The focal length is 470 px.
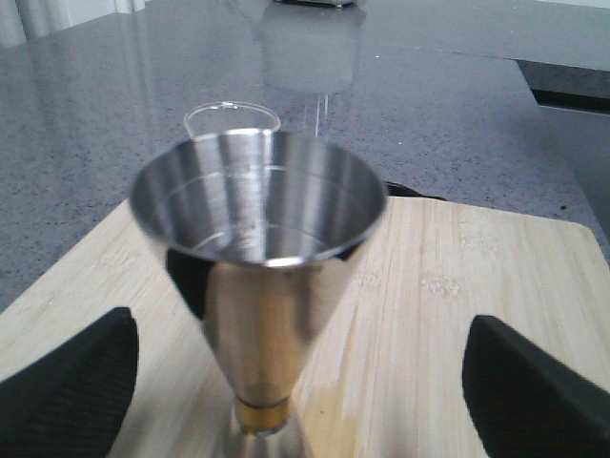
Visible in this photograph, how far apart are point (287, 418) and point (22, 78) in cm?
50.1

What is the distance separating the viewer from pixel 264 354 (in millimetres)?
92

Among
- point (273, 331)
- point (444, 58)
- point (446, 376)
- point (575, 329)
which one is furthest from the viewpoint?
point (444, 58)

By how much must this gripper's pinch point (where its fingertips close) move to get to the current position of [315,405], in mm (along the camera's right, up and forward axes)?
(4, -40, 61)

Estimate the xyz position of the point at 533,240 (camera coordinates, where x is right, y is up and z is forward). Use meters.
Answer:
(0.133, -0.018, 0.276)

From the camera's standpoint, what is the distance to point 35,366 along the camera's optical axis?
3.30 inches

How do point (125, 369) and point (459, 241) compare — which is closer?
point (125, 369)

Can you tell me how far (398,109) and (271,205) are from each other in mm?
403

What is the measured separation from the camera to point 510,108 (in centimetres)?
51.4

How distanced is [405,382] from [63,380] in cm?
14.1

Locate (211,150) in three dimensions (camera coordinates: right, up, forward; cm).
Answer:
(-2.1, 1.3, 10.6)

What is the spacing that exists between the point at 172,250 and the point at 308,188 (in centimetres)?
5.0

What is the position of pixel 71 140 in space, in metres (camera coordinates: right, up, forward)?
(-0.188, 0.055, 0.380)

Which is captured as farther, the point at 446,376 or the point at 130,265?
the point at 130,265

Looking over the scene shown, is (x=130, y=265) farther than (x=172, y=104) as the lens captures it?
No

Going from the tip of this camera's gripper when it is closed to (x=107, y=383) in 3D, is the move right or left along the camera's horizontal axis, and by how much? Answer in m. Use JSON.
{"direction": "left", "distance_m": 0.039}

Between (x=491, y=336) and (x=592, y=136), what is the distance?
74.7 cm

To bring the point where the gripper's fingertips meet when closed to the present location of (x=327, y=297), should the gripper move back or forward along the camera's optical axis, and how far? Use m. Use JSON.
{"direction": "back", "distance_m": 0.030}

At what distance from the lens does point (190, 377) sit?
7.23 inches

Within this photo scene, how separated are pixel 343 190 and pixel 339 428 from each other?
0.339ft

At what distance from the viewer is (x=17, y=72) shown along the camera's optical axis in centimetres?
50.1

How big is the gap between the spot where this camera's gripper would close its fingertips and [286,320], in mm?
35

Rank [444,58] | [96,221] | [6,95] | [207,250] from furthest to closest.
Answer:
[444,58] → [6,95] → [96,221] → [207,250]

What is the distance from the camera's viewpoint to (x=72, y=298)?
21.4 cm

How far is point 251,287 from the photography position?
7.5 centimetres

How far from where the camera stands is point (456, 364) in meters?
0.20

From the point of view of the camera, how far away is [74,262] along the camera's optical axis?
233mm
